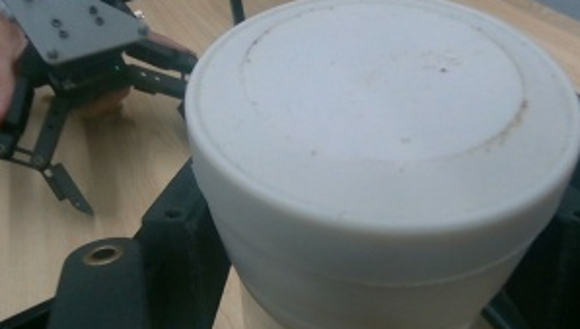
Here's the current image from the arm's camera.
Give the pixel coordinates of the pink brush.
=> pink brush not visible
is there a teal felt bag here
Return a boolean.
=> false
